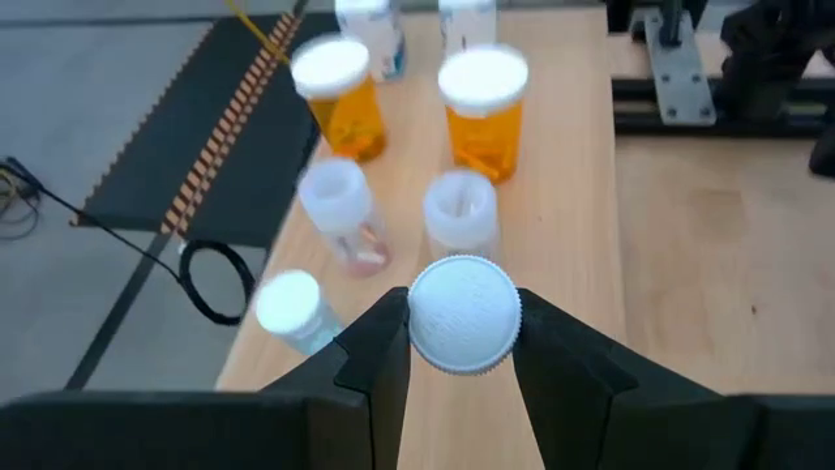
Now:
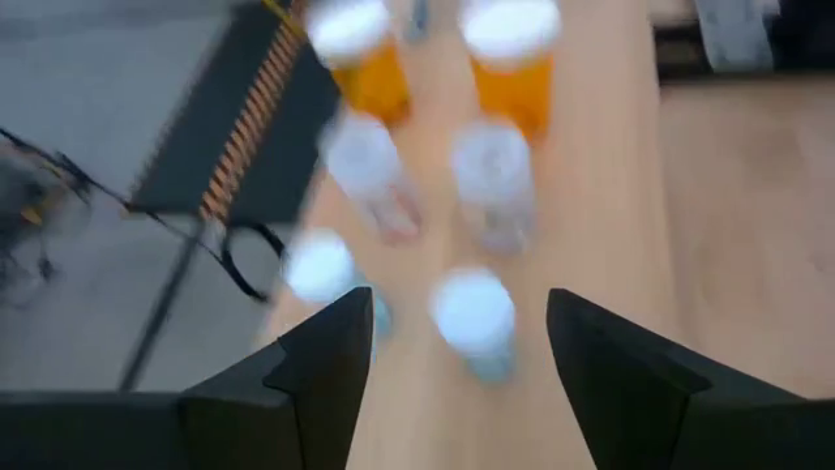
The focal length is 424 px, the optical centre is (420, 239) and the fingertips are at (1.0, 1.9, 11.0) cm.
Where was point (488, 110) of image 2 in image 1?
[459, 151]
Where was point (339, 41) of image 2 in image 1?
[319, 76]
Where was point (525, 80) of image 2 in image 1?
[495, 125]
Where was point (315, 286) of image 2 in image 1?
[281, 316]
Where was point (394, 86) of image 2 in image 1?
[370, 123]
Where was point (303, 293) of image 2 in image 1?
[268, 322]
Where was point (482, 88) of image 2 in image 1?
[453, 130]
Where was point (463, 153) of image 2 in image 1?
[433, 194]
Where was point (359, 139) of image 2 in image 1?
[333, 175]
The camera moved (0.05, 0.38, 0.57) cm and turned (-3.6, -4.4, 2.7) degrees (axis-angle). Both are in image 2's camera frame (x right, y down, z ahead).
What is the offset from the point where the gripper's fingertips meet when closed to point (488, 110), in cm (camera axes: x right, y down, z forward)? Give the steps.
Match in image 1: (459, 151)
Lens distortion: small
Corrected for the turn = (459, 151) rotated by (3.6, 4.4, -2.7) degrees = (488, 119)
Shift in y = 119 - 110 = 9 px, too small to triangulate
Estimated depth ~ 23.1 cm
Right of the camera = (x - centre x) * depth / focal length = (488 - 420) * 23.1 / 424 = 3.7 cm
Down from the camera = (y - centre y) * depth / focal length = (110 - 239) * 23.1 / 424 = -7.0 cm
From the fingertips = (right, down, depth) - fingertips = (3.7, -7.0, 23.1) - (1.0, 1.9, 11.0) = (2.7, -8.9, 12.1) cm
Between the fingers? no
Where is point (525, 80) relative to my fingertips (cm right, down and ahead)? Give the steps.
Match in image 1: (495, 125)
Lens distortion: small
Corrected for the turn = (495, 125) rotated by (3.6, 4.4, -2.7) degrees = (525, 89)
Shift in y = 89 - 80 = 9 px, too small to triangulate
Estimated depth ~ 20.4 cm
Right of the camera = (x - centre x) * depth / focal length = (525 - 420) * 20.4 / 424 = 5.1 cm
Down from the camera = (y - centre y) * depth / focal length = (80 - 239) * 20.4 / 424 = -7.6 cm
From the fingertips = (right, down, depth) - fingertips = (5.1, -7.6, 20.4) - (1.0, 1.9, 11.0) = (4.1, -9.5, 9.4) cm
Between the fingers? no
